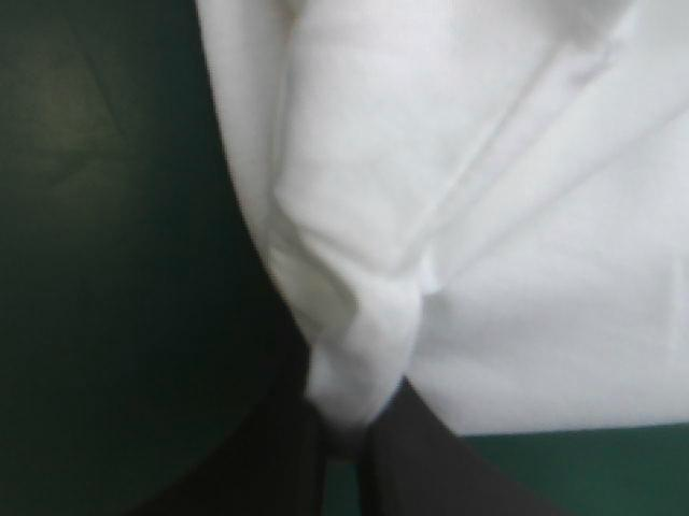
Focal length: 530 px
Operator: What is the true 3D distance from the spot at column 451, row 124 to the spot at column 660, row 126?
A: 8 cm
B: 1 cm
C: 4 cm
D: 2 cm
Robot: C
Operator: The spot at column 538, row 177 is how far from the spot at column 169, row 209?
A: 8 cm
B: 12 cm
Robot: A
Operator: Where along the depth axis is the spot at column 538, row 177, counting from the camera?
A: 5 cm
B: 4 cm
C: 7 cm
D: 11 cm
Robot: D
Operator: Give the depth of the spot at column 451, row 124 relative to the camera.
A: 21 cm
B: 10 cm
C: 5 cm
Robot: B
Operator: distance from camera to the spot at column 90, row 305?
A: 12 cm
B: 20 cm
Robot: A
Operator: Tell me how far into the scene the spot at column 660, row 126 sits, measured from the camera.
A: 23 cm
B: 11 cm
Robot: B
